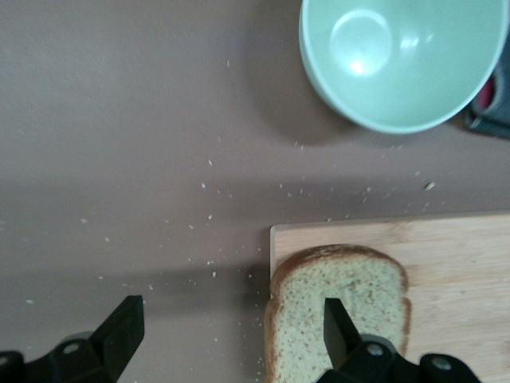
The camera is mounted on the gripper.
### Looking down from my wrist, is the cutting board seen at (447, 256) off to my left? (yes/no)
No.

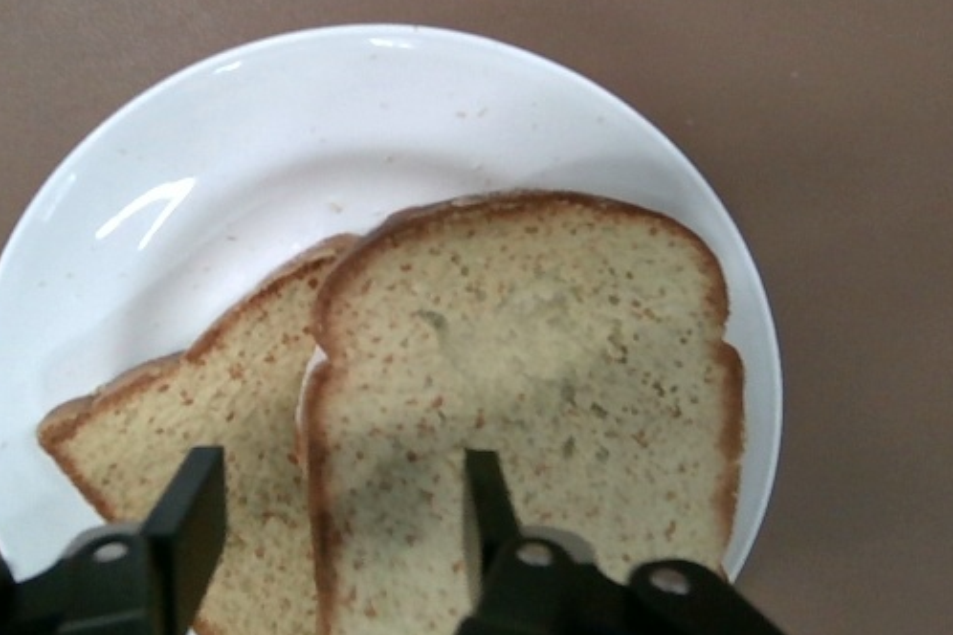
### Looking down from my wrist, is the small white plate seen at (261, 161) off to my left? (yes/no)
Yes.

